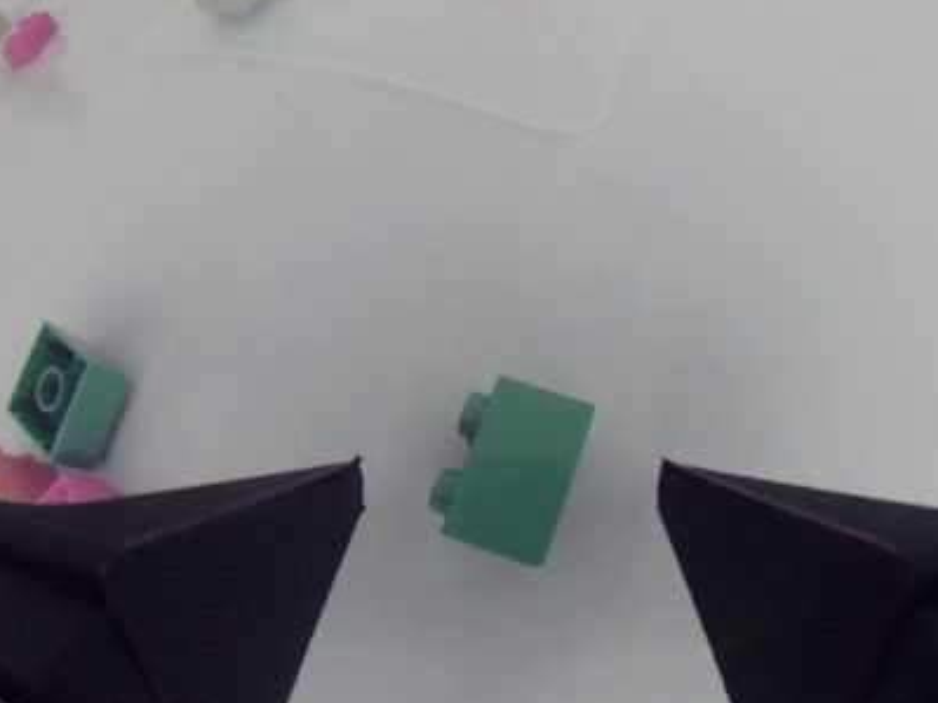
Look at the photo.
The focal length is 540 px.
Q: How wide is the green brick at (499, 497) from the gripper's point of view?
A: ~1.9cm.
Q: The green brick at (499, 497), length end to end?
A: ~3.1cm.
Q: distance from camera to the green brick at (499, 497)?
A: ~9.3cm.
